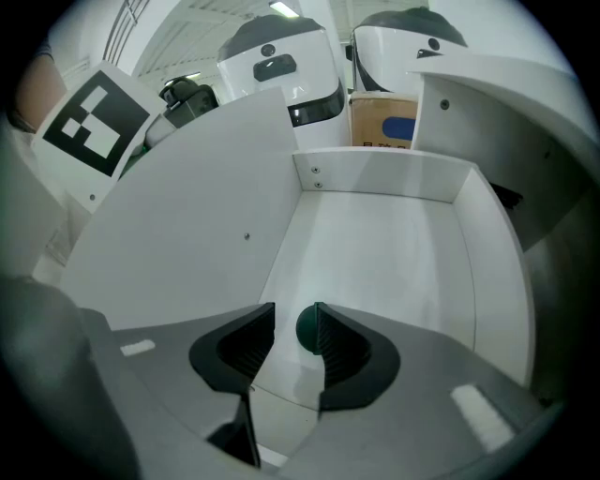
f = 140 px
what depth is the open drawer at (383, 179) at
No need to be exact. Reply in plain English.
The camera is separated from the open drawer at (383, 179) by 8 inches.
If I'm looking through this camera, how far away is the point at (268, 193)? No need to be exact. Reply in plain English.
As far as I can tell, the point at (268, 193) is 7 inches from the camera.
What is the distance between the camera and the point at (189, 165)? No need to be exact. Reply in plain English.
In camera coordinates, the point at (189, 165) has a depth of 3 inches.
